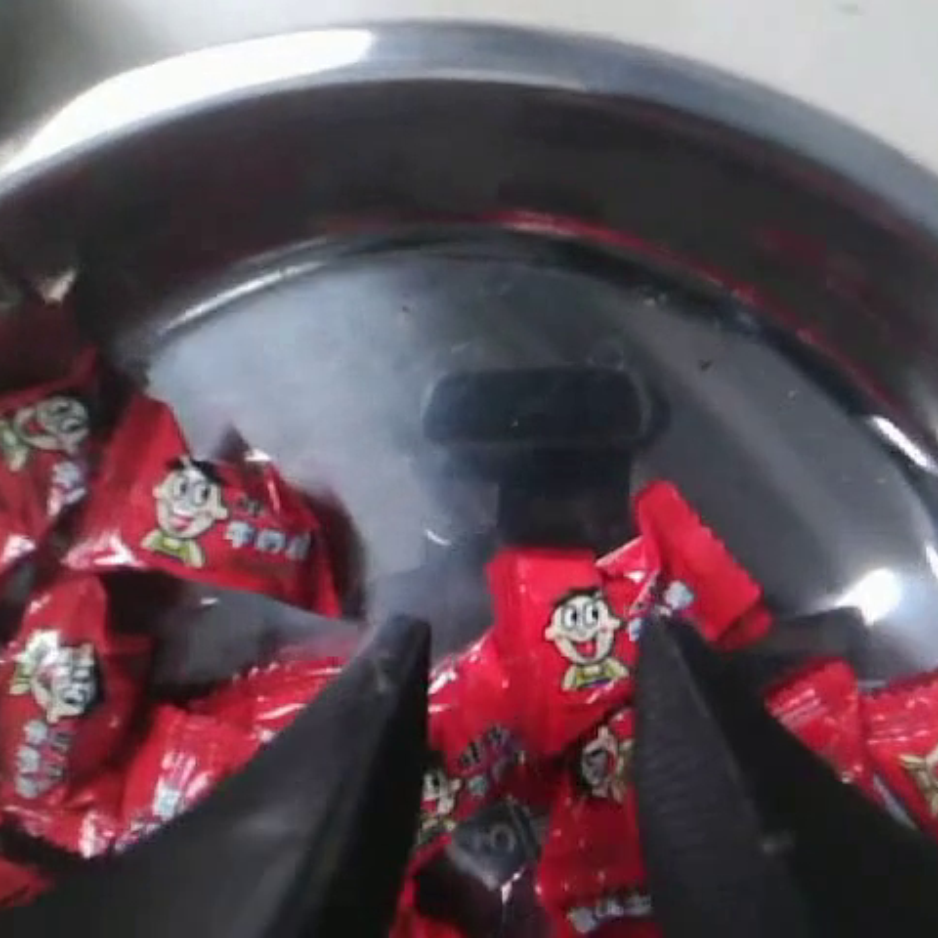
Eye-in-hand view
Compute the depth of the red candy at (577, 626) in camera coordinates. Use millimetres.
147 mm
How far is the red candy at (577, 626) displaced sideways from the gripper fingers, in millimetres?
right 6 mm
